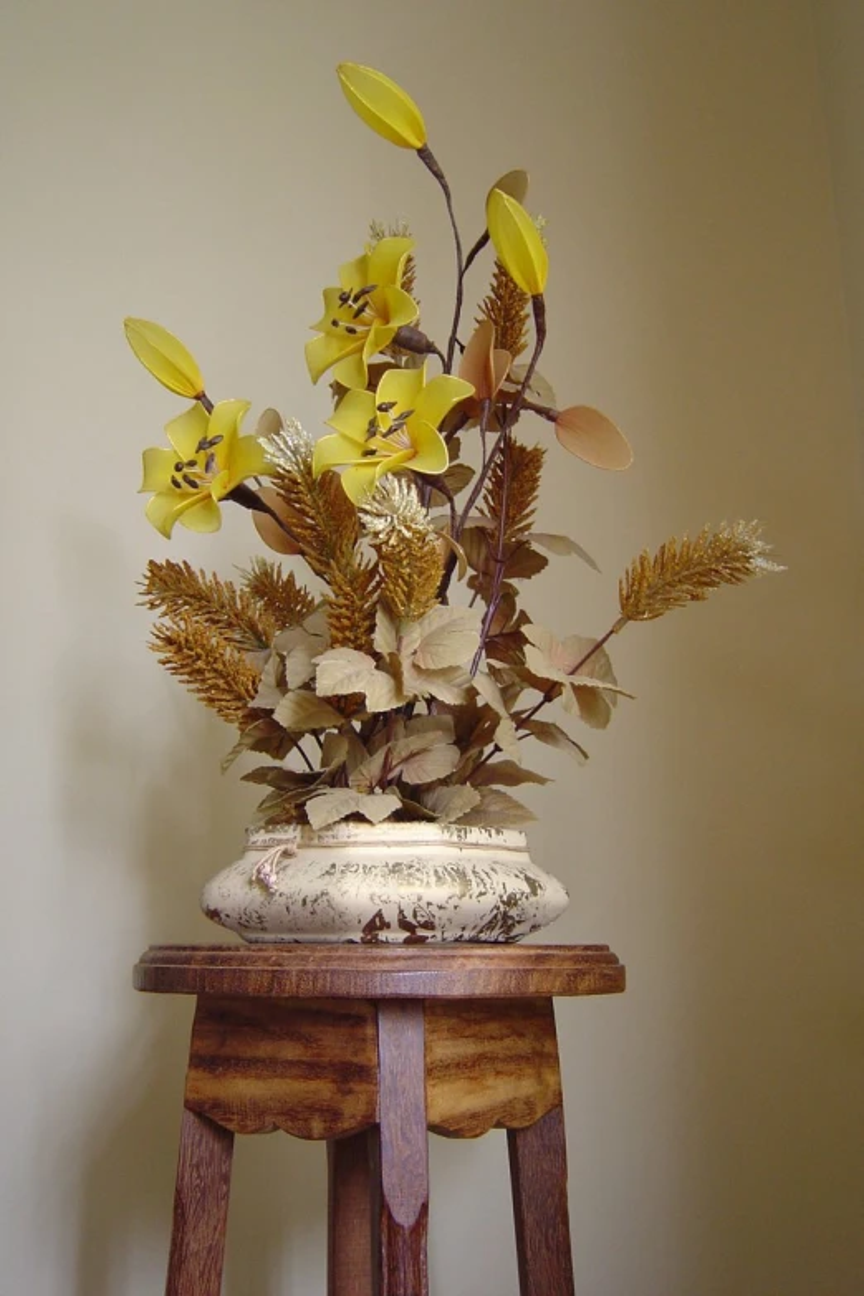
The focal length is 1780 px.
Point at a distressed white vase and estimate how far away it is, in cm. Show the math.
Location: (383, 886)
Endpoints: (204, 889), (561, 886)
Span in the image = √((561 - 204)² + (889 - 886)²) = 357 px
Actual span ≈ 21.3 cm
Depth = focal length · actual span / span in the image = 1780 · 21.3 / 357 = 106.2 cm
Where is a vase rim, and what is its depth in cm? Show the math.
Location: (386, 833)
Endpoints: (247, 833), (525, 840)
Span in the image = √((525 - 247)² + (840 - 833)²) = 278 px
Actual span ≈ 16.7 cm
Depth = focal length · actual span / span in the image = 1780 · 16.7 / 278 = 106.9 cm
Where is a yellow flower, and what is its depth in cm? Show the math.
Location: (389, 429)
Endpoints: (316, 475), (469, 383)
Span in the image = √((469 - 316)² + (475 - 383)²) = 179 px
Actual span ≈ 11.1 cm
Depth = focal length · actual span / span in the image = 1780 · 11.1 / 179 = 110.4 cm
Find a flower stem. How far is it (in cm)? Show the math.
Location: (457, 242)
Endpoints: (426, 144), (452, 371)
Span in the image = √((452 - 426)² + (371 - 144)²) = 228 px
Actual span ≈ 15.0 cm
Depth = focal length · actual span / span in the image = 1780 · 15.0 / 228 = 117.1 cm
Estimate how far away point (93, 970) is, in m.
1.45
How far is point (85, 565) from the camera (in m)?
1.54
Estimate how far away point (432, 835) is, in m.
1.06
